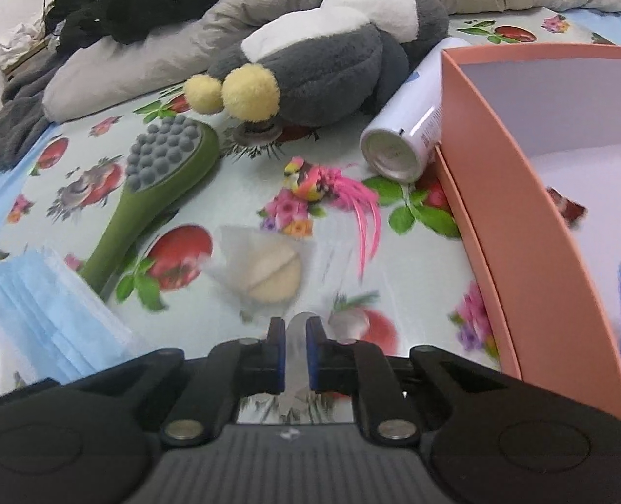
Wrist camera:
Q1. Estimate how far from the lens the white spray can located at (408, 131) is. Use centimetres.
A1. about 26.1 cm

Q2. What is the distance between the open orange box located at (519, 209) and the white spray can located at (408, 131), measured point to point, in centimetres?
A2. about 13.0 cm

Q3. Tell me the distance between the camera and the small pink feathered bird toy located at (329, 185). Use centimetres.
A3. about 29.1 cm

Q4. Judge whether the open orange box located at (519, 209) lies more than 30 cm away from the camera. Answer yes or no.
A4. no

